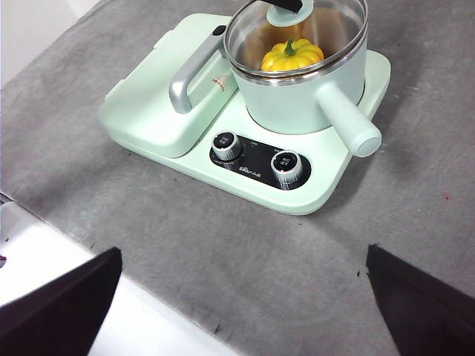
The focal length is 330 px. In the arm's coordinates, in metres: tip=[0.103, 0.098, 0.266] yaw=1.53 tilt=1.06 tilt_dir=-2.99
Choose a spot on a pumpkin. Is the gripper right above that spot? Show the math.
Pumpkin: pixel (292, 55)
Going straight down, the gripper lands: below the image
Error right in the image ≈ 0.018 m
Error up in the image ≈ 0.320 m
Image right, in the arm's axes = (cos(yaw), sin(yaw)) = (cos(1.53), sin(1.53)) = (0.041, 0.999)
Image up, in the arm's axes = (-sin(yaw), cos(yaw)) = (-0.999, 0.041)
Move = error right × image right + error up × image up = 0.018 × (0.041, 0.999) + 0.320 × (-0.999, 0.041) = (-0.319, 0.031) m
Target = tip + move = (0.103, 0.098) + (-0.319, 0.031) = (-0.216, 0.129) m
Length of the move = √((-0.319)² + 0.031²) = 0.321 m
Lined up (within 0.02 m)? 0.321 ≥ 0.02, so no
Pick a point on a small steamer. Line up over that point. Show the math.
Small steamer: pixel (296, 96)
Going straight down, the gripper lands: below the image
Error right in the image ≈ 0.017 m
Error up in the image ≈ 0.232 m
Image right, in the arm's axes = (cos(yaw), sin(yaw)) = (cos(1.53), sin(1.53)) = (0.041, 0.999)
Image up, in the arm's axes = (-sin(yaw), cos(yaw)) = (-0.999, 0.041)
Move = error right × image right + error up × image up = 0.017 × (0.041, 0.999) + 0.232 × (-0.999, 0.041) = (-0.231, 0.026) m
Target = tip + move = (0.103, 0.098) + (-0.231, 0.026) = (-0.128, 0.124) m
Length of the move = √((-0.231)² + 0.026²) = 0.232 m
Already lined up (within 0.02 m)? 0.232 ≥ 0.02, so no
